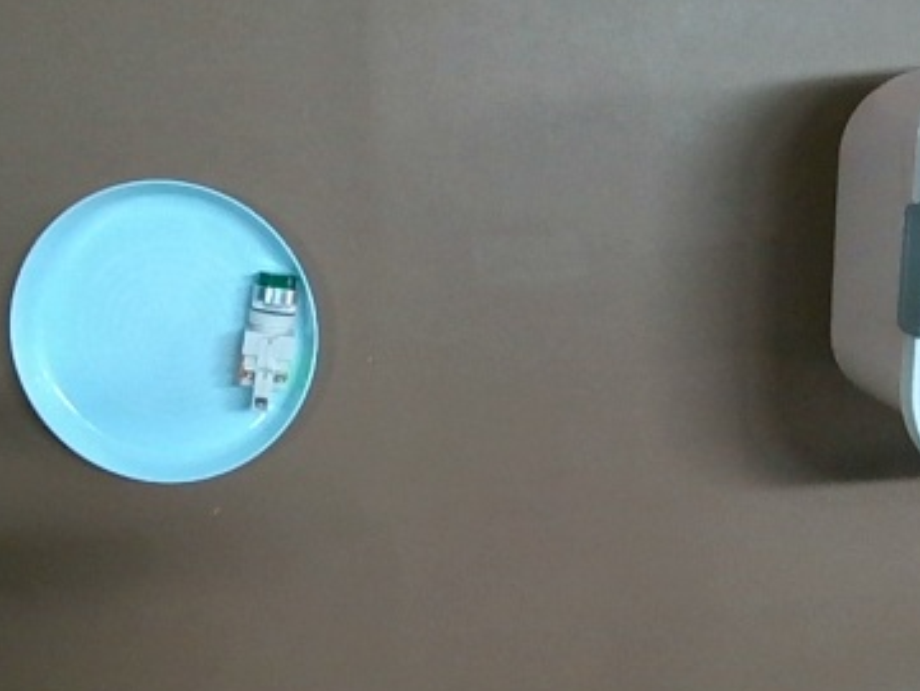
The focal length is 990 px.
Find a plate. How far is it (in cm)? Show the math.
Location: (133, 284)
Endpoints: (11, 331), (317, 331)
Span in pixels = 317 − 11 = 306 px
True span ≈ 18.5 cm
Depth = focal length × true span / span in pixels = 990 × 18.5 / 306 = 59.9 cm
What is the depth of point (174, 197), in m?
0.59
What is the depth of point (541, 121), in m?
0.59
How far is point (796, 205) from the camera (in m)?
0.61
